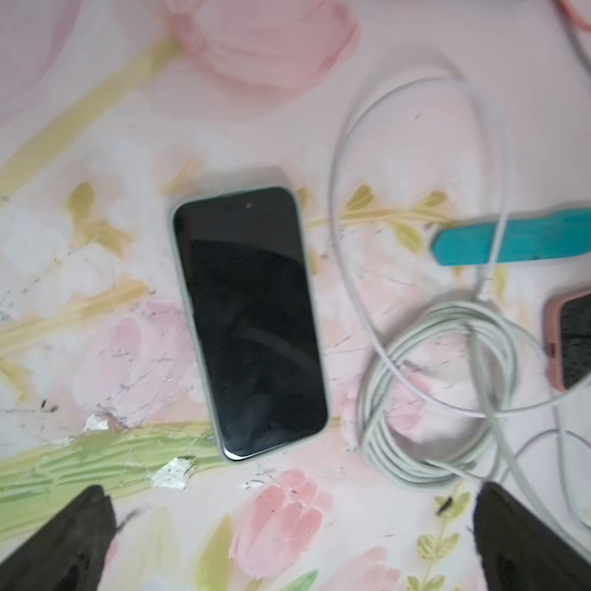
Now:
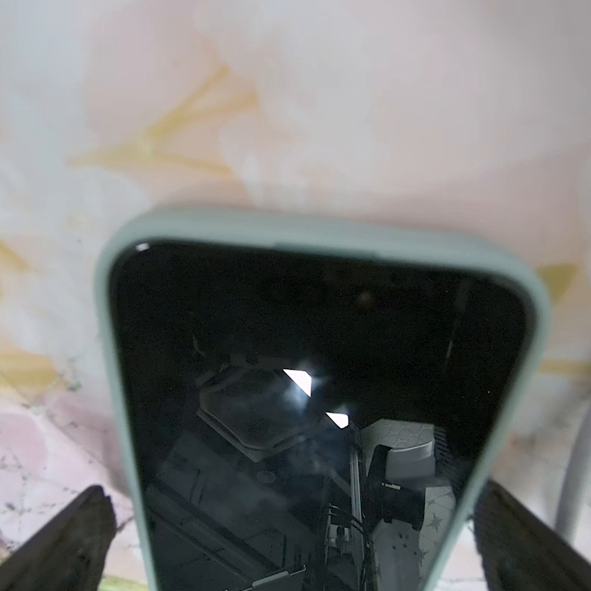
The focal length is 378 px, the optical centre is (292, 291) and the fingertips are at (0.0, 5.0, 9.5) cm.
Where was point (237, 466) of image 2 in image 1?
[223, 300]
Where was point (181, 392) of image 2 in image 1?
[199, 268]
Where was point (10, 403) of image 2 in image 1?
[124, 312]
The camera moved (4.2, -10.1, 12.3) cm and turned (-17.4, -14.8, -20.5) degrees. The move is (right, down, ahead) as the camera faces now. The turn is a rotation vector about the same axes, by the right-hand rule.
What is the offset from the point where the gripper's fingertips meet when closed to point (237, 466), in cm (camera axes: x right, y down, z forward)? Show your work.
In image 1: (223, 300)
Lens distortion: small
Without the rotation = (223, 300) rotated by (17.4, 14.8, 20.5) degrees = (342, 177)
Disparity in y = 177 - 466 = -289 px
Pixels from centre = 177 - 291 = -114 px
Depth = (focal length * move down - pixels from centre * move ahead) / disparity = (378 * (-10.1) - (-114) * 12.3) / (-289) = (-3817.8 - (-1402.2)) / (-289) = -2415.6 / (-289) = 8.4 cm
Right of the camera: about -1.2 cm
Down from the camera: about 3.6 cm
Offset = (right, down, depth) - fingertips = (-1.2, 3.6, 8.4) - (0.0, 5.0, 9.5) = (-1.2, -1.4, -1.1) cm
Is that point where the fingertips would close? maybe
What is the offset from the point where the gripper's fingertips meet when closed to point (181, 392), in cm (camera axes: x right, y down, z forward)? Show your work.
In image 1: (199, 268)
Lens distortion: small
Without the rotation = (199, 268) rotated by (17.4, 14.8, 20.5) degrees = (330, 135)
Disparity in y = 135 - 392 = -257 px
Pixels from centre = 135 - 291 = -156 px
Depth = (focal length * move down - pixels from centre * move ahead) / disparity = (378 * (-10.1) - (-156) * 12.3) / (-257) = (-3817.8 - (-1918.8)) / (-257) = -1899 / (-257) = 7.4 cm
Right of the camera = (x - centre x) * depth / focal length = (181 - 292) * 7.4 / 378 = -2.2 cm
Down from the camera = (y - centre y) * depth / focal length = (392 - 291) * 7.4 / 378 = 2.0 cm
Offset = (right, down, depth) - fingertips = (-2.2, 2.0, 7.4) - (0.0, 5.0, 9.5) = (-2.2, -3.0, -2.1) cm
Is that point where the fingertips would close? no
